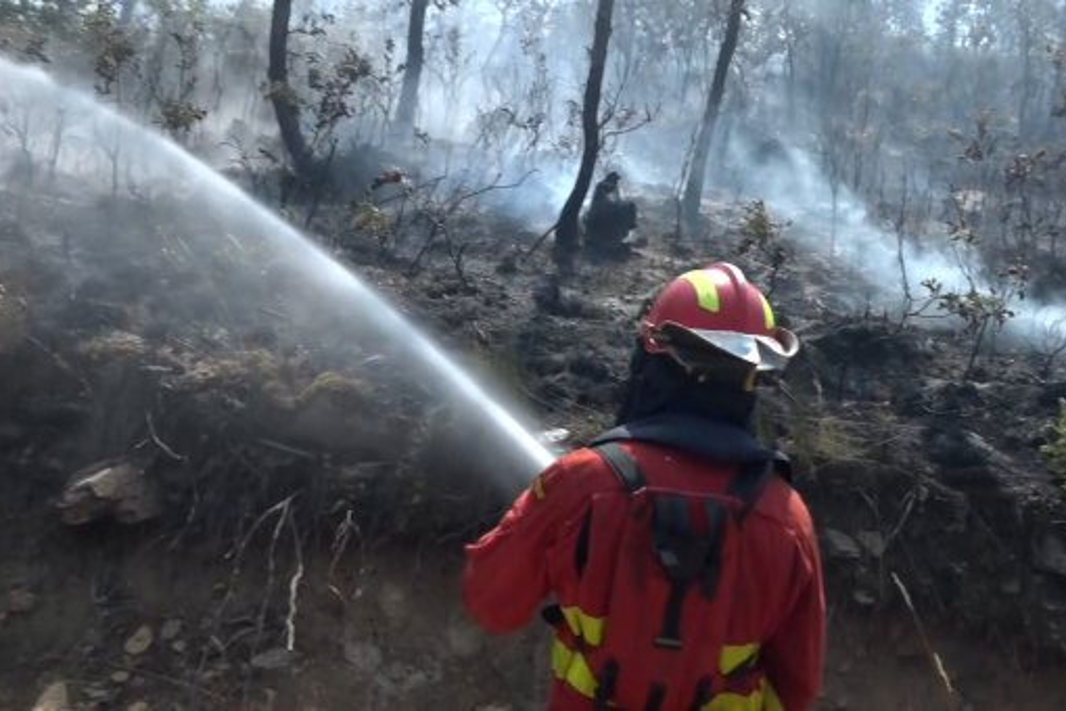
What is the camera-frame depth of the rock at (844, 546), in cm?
511.7
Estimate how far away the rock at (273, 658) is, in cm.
457.6
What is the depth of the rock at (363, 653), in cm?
467.2
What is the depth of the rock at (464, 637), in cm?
476.6
